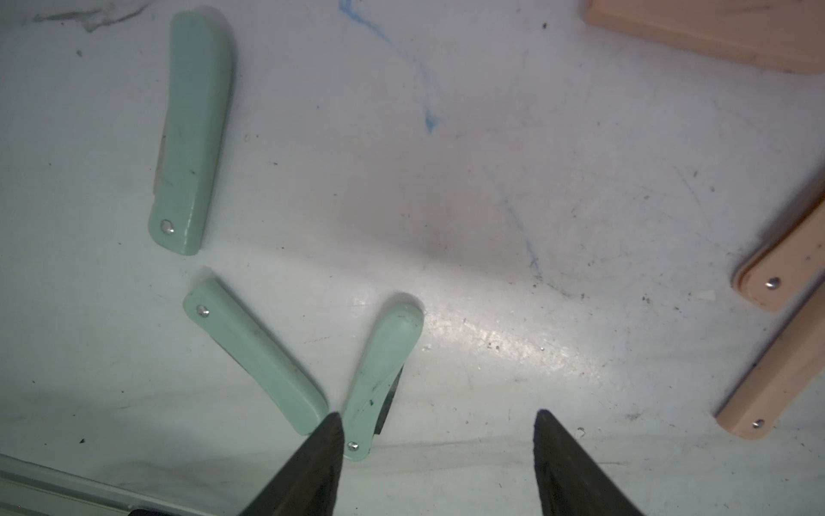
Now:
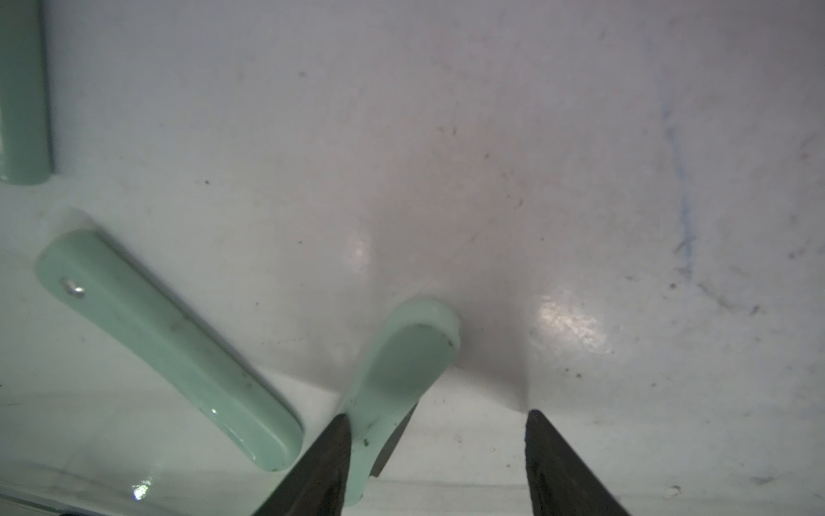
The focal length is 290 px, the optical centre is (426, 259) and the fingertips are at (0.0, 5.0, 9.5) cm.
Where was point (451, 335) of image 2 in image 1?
[416, 321]
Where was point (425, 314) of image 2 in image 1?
[401, 309]
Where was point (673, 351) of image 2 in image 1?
[547, 325]
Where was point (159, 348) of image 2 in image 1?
[246, 346]
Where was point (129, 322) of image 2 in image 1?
[231, 330]
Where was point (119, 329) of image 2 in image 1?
[224, 335]
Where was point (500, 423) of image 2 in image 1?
[457, 387]
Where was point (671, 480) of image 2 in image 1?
[576, 423]
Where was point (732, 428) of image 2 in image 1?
[599, 376]
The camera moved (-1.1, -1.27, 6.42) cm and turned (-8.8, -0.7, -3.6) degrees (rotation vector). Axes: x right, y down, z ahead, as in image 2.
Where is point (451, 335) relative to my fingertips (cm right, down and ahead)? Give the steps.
Same point in image 1: (416, 321)
Lens distortion: small
Corrected for the turn = (416, 321) rotated by (8.8, 0.7, 3.6) degrees = (417, 275)
Disparity in y = 275 - 335 = -60 px
Pixels from centre = 275 - 259 = 16 px
Depth = (focal length × move down - pixels from centre × move ahead) / disparity = (290 × (-1.27) - 16 × 6.42) / (-60) = (-368.3 - 102.72) / (-60) = -471.02 / (-60) = 7.9 cm
Right of the camera ≈ 0.7 cm
Down from the camera ≈ 1.9 cm
Offset = (right, down, depth) - fingertips = (0.7, 1.9, 7.9) - (0.0, 5.0, 9.5) = (0.7, -3.1, -1.6) cm
Between the fingers? no
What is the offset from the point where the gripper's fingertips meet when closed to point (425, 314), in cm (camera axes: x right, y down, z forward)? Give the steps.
Same point in image 1: (401, 309)
Lens distortion: small
Corrected for the turn = (401, 309) rotated by (8.8, 0.7, 3.6) degrees = (403, 262)
Disparity in y = 262 - 314 = -52 px
Pixels from centre = 262 - 259 = 3 px
Depth = (focal length × move down - pixels from centre × move ahead) / disparity = (290 × (-1.27) - 3 × 6.42) / (-52) = (-368.3 - 19.26) / (-52) = -387.56 / (-52) = 7.5 cm
Right of the camera = (x - centre x) × depth / focal length = (425 - 426) × 7.5 / 290 = 0.0 cm
Down from the camera = (y - centre y) × depth / focal length = (314 - 259) × 7.5 / 290 = 1.4 cm
Offset = (right, down, depth) - fingertips = (0.0, 1.4, 7.5) - (0.0, 5.0, 9.5) = (0.0, -3.6, -2.0) cm
Between the fingers? no
